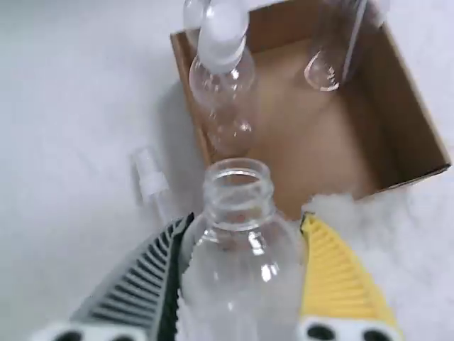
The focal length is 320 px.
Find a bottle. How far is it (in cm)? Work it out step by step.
Position in the image: (243, 253)
Edges: (181, 249), (305, 249)
Span in the image = 305 − 181 = 124 px
Actual span ≈ 4.9 cm
Depth = focal length × actual span ÷ span in the image = 320 × 4.9 ÷ 124 = 12.6 cm
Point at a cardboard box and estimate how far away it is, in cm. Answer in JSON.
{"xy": [363, 138], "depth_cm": 24.9}
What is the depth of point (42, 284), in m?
0.241
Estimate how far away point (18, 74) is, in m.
0.275
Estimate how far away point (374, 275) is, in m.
0.231
